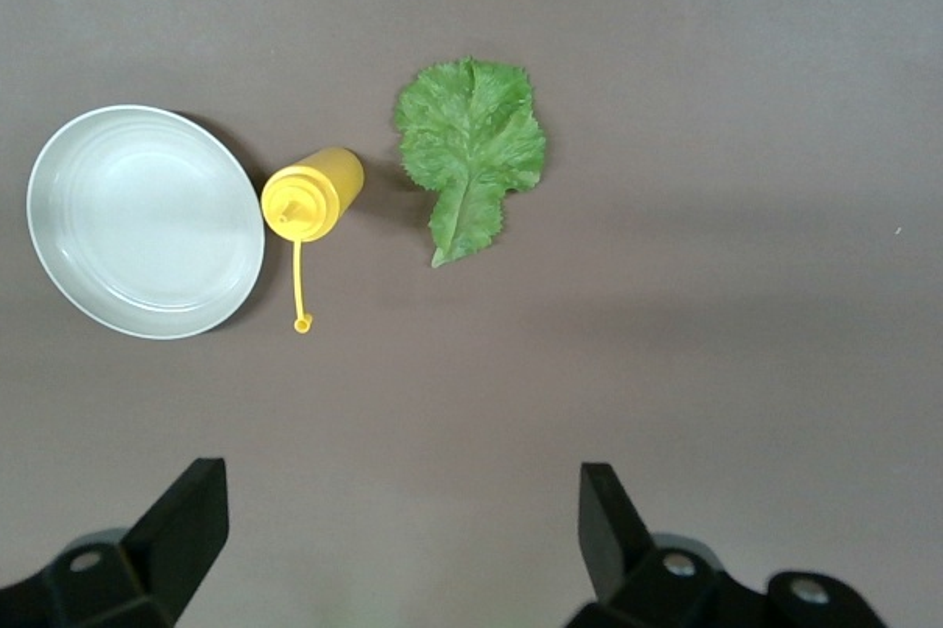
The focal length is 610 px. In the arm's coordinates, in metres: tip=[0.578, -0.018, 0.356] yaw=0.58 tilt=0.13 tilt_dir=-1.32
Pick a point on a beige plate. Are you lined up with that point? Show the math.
Beige plate: at (145, 220)
Where the gripper would land: (448, 229)
Error right in the picture ~ -0.259 m
Error up in the picture ~ 0.007 m
Picture right, in the arm's axes = (cos(yaw), sin(yaw)) = (cos(0.58), sin(0.58)) = (0.836, 0.548)
Picture up, in the arm's axes = (-sin(yaw), cos(yaw)) = (-0.548, 0.836)
Move = error right * picture right + error up * picture up = -0.259 * (0.836, 0.548) + 0.007 * (-0.548, 0.836) = (-0.220, -0.136) m
Goal = tip + move = (0.578, -0.018) + (-0.220, -0.136) = (0.358, -0.154) m
Length of the move = sqrt((-0.220)**2 + (-0.136)**2) = 0.259 m
Lined up (within 0.02 m)? 0.259 >= 0.02, so no
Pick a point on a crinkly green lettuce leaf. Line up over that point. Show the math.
Crinkly green lettuce leaf: at (471, 145)
Where the gripper would land: (448, 229)
Error right in the picture ~ 0.019 m
Error up in the picture ~ 0.068 m
Picture right, in the arm's axes = (cos(yaw), sin(yaw)) = (cos(0.58), sin(0.58)) = (0.836, 0.548)
Picture up, in the arm's axes = (-sin(yaw), cos(yaw)) = (-0.548, 0.836)
Move = error right * picture right + error up * picture up = 0.019 * (0.836, 0.548) + 0.068 * (-0.548, 0.836) = (-0.021, 0.067) m
Goal = tip + move = (0.578, -0.018) + (-0.021, 0.067) = (0.557, 0.049) m
Length of the move = sqrt((-0.021)**2 + 0.067**2) = 0.070 m
Lined up already (within 0.02 m)? 0.070 >= 0.02, so no
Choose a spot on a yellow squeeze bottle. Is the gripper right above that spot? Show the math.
Yellow squeeze bottle: at (314, 192)
Where the gripper would land: (448, 229)
Error right in the picture ~ -0.075 m
Error up in the picture ~ 0.049 m
Picture right, in the arm's axes = (cos(yaw), sin(yaw)) = (cos(0.58), sin(0.58)) = (0.836, 0.548)
Picture up, in the arm's axes = (-sin(yaw), cos(yaw)) = (-0.548, 0.836)
Move = error right * picture right + error up * picture up = -0.075 * (0.836, 0.548) + 0.049 * (-0.548, 0.836) = (-0.090, 0.000) m
Goal = tip + move = (0.578, -0.018) + (-0.090, 0.000) = (0.488, -0.018) m
Length of the move = sqrt((-0.090)**2 + 0.000**2) = 0.090 m
Lined up (within 0.02 m)? 0.090 >= 0.02, so no
